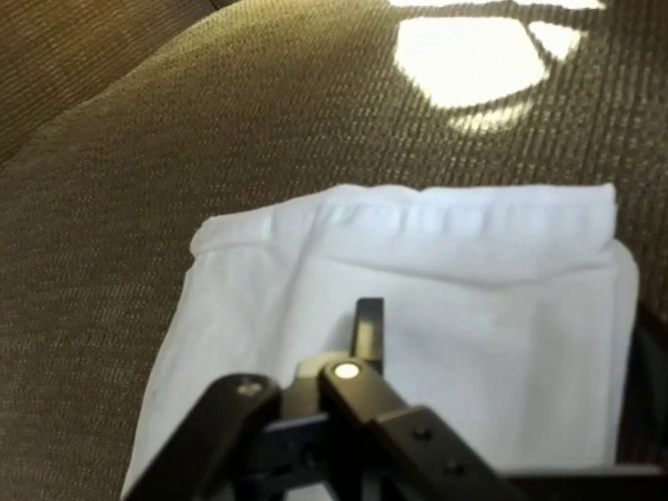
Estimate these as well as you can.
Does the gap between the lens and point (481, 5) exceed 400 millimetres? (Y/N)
N.
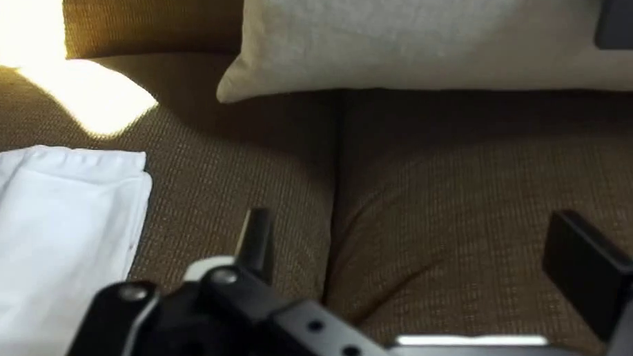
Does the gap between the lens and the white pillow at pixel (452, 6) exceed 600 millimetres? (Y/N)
N.
